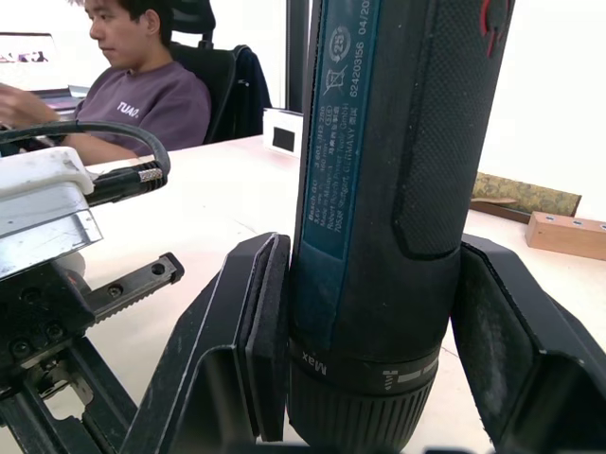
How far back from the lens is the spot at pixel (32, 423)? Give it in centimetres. 11.1cm
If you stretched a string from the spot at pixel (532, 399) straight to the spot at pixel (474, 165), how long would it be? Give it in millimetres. 40mm
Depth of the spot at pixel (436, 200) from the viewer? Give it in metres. 0.066m
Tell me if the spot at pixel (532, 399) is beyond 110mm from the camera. no
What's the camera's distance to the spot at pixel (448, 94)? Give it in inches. 2.4in
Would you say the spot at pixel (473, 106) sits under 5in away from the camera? yes
